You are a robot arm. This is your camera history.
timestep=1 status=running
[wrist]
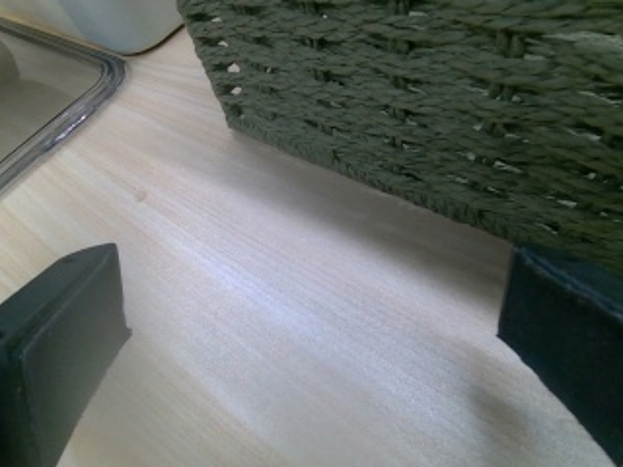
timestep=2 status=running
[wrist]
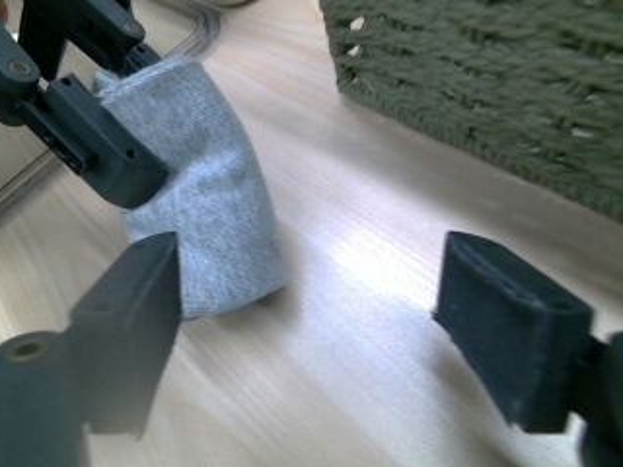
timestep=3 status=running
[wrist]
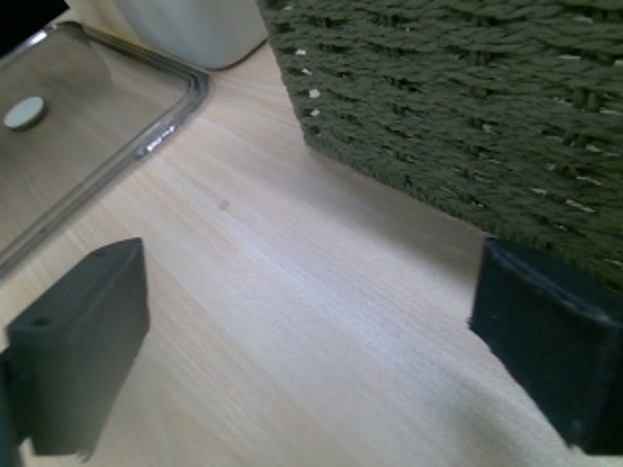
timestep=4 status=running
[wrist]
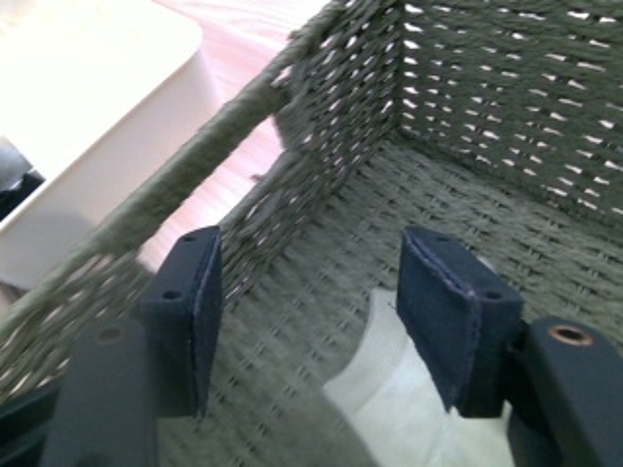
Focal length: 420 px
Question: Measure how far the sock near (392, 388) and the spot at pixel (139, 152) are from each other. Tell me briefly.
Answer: They're about 19.2 centimeters apart.

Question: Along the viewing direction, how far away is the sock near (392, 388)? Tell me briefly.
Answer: It's roughly 20.0 centimeters from the lens.

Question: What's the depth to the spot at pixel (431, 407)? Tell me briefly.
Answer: The camera is 18.9 centimeters from the spot at pixel (431, 407).

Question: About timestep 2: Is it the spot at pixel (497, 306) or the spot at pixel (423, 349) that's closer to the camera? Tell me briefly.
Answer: The spot at pixel (497, 306) sits closer.

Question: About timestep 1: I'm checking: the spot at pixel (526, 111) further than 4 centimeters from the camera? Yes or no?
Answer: yes

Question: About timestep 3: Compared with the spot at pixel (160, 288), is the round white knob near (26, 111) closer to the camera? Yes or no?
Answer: no

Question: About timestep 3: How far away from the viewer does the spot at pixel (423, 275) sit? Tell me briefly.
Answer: Close to 16.1 centimeters.

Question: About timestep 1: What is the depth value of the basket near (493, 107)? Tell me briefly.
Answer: 10.9 centimeters.

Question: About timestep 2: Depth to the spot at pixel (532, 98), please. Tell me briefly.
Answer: I'd say 12.0 centimeters.

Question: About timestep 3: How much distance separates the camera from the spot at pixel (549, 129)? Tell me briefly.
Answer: The camera is 11.7 centimeters from the spot at pixel (549, 129).

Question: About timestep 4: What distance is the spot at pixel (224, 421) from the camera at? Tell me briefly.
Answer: 20.8 centimeters or so.

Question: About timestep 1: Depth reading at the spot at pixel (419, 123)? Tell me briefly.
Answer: Close to 12.7 centimeters.

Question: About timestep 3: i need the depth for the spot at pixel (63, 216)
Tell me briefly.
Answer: I'd say 23.7 centimeters.

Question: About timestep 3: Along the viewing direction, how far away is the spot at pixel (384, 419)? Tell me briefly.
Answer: I'd estimate 13.6 centimeters.

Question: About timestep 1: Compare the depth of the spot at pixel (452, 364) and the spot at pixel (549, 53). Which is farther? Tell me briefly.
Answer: The spot at pixel (452, 364) is the more distant one.

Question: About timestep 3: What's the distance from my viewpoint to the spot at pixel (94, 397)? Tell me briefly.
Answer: The depth is 7.2 centimeters.

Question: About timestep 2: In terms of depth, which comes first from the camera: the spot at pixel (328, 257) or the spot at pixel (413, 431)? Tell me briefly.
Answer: The spot at pixel (413, 431) is nearer the lens.

